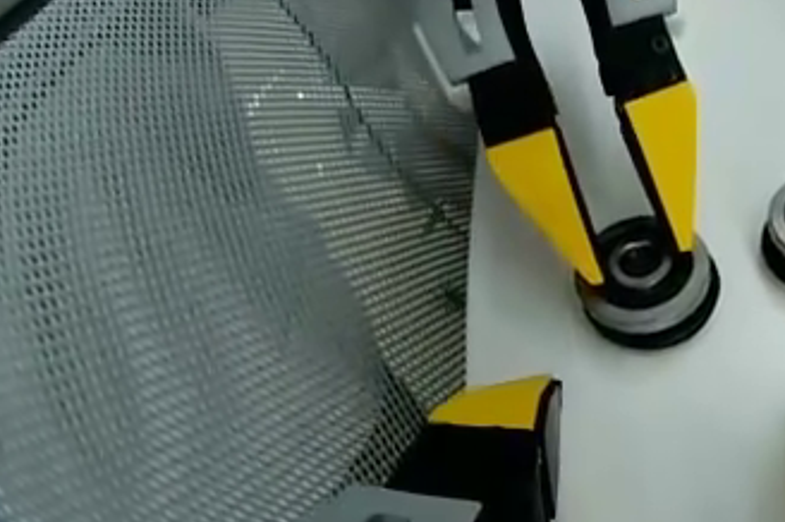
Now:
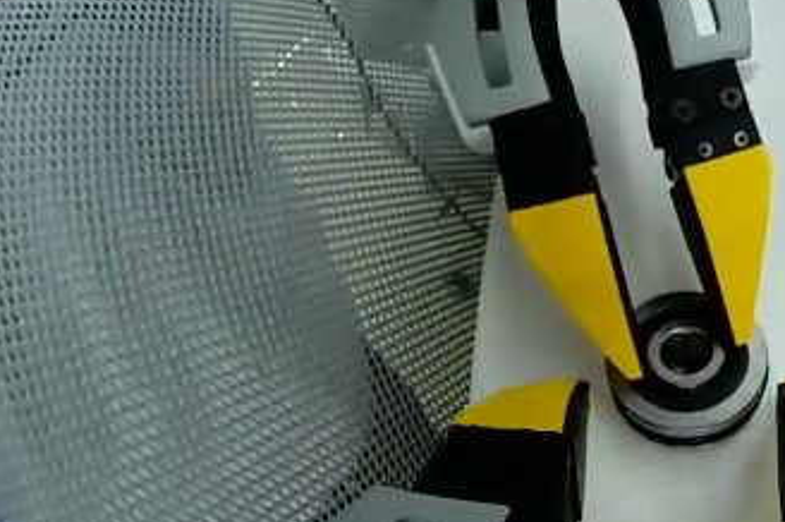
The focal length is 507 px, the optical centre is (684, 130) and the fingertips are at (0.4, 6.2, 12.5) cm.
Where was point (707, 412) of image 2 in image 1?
[660, 309]
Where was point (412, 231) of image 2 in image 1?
[402, 238]
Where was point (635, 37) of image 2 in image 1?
[585, 7]
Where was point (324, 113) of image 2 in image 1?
[313, 128]
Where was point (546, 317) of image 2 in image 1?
[521, 252]
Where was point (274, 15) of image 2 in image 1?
[260, 41]
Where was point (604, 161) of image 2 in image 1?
[565, 114]
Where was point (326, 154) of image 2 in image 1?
[318, 164]
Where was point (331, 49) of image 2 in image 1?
[314, 70]
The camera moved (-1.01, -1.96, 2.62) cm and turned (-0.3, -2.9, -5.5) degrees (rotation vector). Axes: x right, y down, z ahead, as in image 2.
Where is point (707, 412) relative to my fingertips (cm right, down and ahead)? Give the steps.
Same point in image 1: (660, 309)
Lens distortion: too large to triangulate
Depth by eye: about 10.9 cm
Right of the camera: about 0.6 cm
Down from the camera: about 6.8 cm
Offset = (right, down, depth) - fingertips = (0.6, 6.8, 10.9) - (0.4, 6.2, 12.5) = (0.2, 0.6, -1.6) cm
Is that point where the fingertips would close? yes
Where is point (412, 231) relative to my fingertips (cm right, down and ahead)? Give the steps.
Same point in image 1: (402, 238)
Lens distortion: too large to triangulate
Depth by eye: about 17.2 cm
Right of the camera: about -10.4 cm
Down from the camera: about 3.8 cm
Offset = (right, down, depth) - fingertips = (-10.4, 3.8, 17.2) - (0.4, 6.2, 12.5) = (-10.8, -2.4, 4.7) cm
Is that point where the fingertips would close? no
